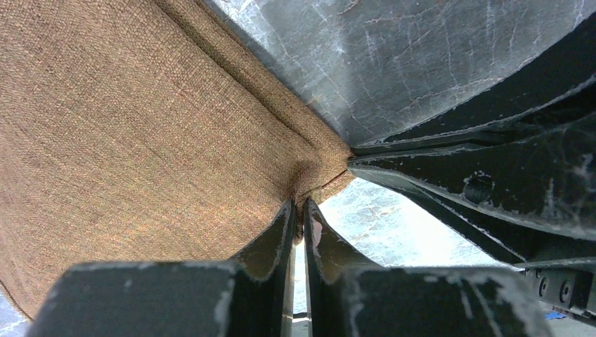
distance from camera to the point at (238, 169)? 15.1 cm
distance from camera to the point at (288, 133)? 14.3 cm
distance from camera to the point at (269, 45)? 12.5 cm
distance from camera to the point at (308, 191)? 15.6 cm
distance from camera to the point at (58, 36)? 11.5 cm
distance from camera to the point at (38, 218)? 15.9 cm
